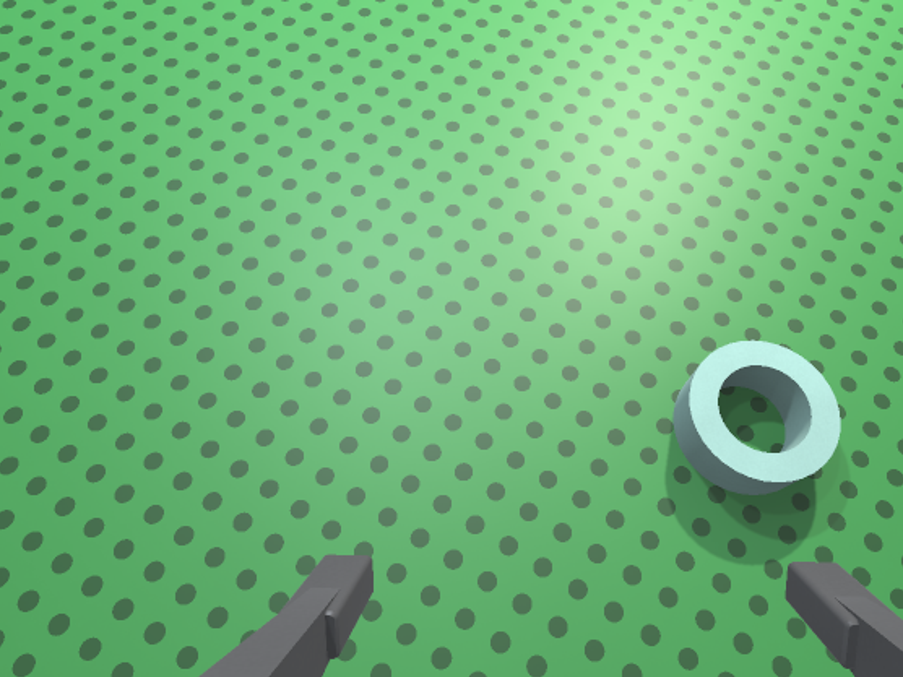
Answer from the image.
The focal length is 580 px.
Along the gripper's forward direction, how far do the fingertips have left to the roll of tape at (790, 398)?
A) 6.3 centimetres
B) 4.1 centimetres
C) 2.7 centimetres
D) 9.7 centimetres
D
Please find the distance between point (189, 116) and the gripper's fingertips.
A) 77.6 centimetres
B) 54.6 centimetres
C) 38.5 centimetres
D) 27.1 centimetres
D
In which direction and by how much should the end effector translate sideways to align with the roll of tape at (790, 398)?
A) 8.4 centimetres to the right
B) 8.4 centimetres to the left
A
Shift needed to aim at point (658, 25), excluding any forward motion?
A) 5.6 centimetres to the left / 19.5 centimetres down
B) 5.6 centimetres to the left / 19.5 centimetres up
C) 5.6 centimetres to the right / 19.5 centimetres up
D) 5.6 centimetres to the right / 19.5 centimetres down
C
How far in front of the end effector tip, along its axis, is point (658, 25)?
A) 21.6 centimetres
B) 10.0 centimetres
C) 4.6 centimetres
A
